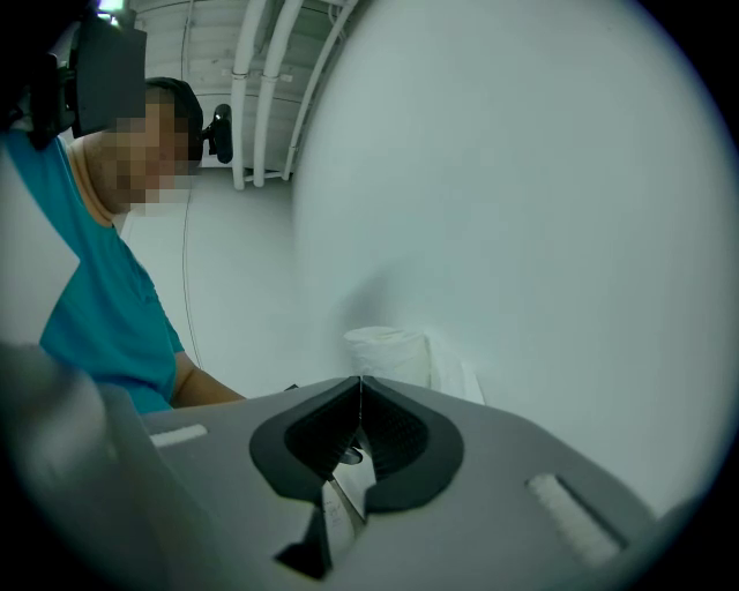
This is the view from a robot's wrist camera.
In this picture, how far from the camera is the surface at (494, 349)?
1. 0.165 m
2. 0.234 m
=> 1
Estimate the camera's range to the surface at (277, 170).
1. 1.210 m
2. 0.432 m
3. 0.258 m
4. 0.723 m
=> 1
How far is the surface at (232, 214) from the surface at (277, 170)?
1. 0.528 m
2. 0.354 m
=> 1
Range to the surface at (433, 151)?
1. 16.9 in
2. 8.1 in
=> 2
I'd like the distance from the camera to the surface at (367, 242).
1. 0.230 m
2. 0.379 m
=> 2
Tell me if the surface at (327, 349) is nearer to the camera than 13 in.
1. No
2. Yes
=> 1
